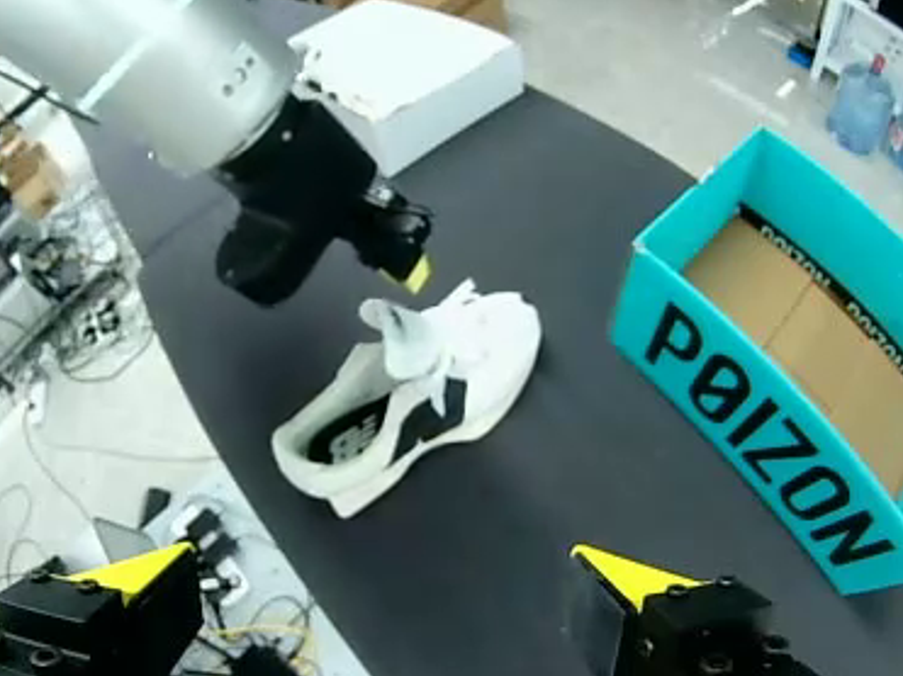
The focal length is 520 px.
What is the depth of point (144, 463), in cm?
149.4
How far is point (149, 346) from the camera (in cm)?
169.8
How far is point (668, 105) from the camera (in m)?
1.705
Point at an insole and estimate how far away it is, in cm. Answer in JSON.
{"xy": [346, 434], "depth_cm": 49.6}
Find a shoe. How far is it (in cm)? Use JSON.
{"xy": [449, 365], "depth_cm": 46.2}
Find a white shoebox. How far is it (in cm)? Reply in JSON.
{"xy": [407, 74], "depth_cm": 66.1}
